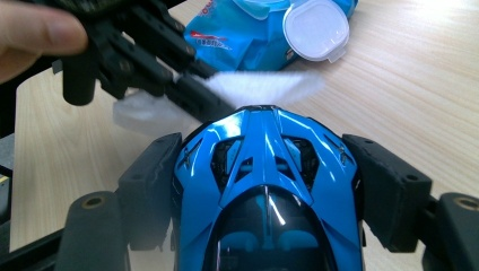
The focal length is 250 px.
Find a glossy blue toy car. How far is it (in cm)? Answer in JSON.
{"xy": [267, 181], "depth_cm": 7.0}
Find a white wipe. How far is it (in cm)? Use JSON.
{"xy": [264, 87], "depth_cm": 16.6}
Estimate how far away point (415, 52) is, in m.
0.252
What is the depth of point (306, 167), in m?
0.074
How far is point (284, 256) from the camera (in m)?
0.064
